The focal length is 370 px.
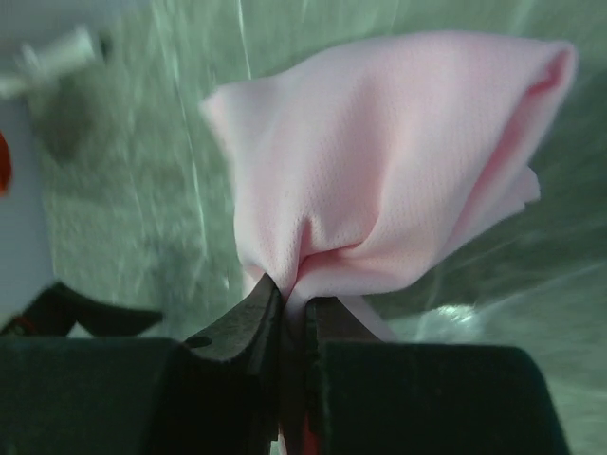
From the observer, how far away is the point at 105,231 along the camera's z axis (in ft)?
1.727

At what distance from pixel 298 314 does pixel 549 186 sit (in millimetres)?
167

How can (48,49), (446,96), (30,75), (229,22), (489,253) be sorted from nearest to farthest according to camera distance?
(446,96), (489,253), (229,22), (48,49), (30,75)

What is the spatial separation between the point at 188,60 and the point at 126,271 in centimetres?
29.8

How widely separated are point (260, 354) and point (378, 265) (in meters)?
0.062

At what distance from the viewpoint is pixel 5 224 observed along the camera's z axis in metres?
0.656

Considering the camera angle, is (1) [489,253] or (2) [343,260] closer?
(2) [343,260]

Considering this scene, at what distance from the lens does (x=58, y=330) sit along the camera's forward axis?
0.381 m

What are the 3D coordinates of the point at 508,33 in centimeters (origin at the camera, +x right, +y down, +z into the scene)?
(10.6, -10.3, 19.8)

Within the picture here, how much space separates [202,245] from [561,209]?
1.037 ft

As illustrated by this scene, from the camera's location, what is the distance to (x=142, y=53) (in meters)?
0.404

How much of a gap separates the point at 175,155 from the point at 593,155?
1.168ft

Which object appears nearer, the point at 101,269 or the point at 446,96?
the point at 446,96

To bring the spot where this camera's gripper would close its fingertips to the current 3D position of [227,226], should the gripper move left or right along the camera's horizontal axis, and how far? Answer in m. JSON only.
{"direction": "left", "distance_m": 0.076}

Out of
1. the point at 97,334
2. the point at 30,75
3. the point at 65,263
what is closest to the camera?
the point at 97,334

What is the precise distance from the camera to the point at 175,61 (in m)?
0.371

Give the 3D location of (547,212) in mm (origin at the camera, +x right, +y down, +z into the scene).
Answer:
(128, -7, 199)

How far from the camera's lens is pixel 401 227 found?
110 millimetres

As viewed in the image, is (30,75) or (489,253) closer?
(489,253)

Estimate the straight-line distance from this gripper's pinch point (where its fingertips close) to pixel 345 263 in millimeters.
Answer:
35

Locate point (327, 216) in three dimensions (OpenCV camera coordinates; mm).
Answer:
(5, -3, 111)

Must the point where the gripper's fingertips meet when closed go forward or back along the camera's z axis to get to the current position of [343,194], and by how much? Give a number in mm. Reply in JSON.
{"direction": "back", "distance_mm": 37}

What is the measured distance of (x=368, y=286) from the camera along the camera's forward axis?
114 mm

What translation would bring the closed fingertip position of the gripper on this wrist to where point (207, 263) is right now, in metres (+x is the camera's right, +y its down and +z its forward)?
(-0.104, 0.021, 0.241)

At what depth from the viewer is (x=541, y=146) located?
19.6cm

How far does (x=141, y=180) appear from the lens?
445 mm

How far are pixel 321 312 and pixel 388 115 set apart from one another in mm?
64
